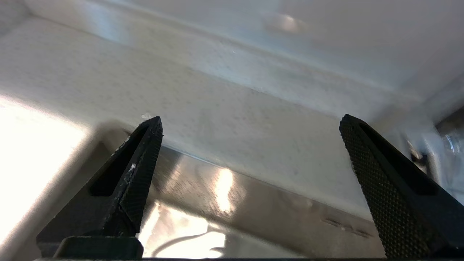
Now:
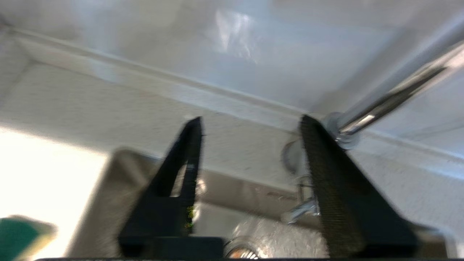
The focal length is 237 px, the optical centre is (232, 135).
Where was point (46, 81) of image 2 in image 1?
[39, 37]
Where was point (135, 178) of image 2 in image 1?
hidden
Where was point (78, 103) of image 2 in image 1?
[70, 63]
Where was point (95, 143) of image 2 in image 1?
[76, 113]
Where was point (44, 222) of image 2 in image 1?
out of view
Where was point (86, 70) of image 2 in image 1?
[88, 27]
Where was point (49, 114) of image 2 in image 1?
[28, 72]
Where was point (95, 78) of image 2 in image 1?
[100, 38]
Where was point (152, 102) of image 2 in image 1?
[166, 71]
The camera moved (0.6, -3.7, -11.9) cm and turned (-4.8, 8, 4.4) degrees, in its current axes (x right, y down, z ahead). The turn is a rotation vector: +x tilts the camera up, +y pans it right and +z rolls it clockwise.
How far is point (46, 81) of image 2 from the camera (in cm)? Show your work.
Match in image 1: (39, 37)
Lens distortion: small
Without the rotation = (39, 37) rotated by (4.8, -8, -4.4) degrees = (-43, 16)
Parallax in x = -43 − 46 = -89 px
Pixels from centre = -43 − 232 = -275 px
Depth = (focal length × move right − pixels from centre × move ahead) ÷ parallax = (237 × 0.6 − (-275) × (-11.9)) ÷ (-89) = (142.2 − 3272.5) ÷ (-89) = -3130.3 ÷ (-89) = 35.2 cm
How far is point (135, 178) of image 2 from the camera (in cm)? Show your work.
Match in image 1: hidden, so can't triangulate
Estimated depth ≈ 32.1 cm
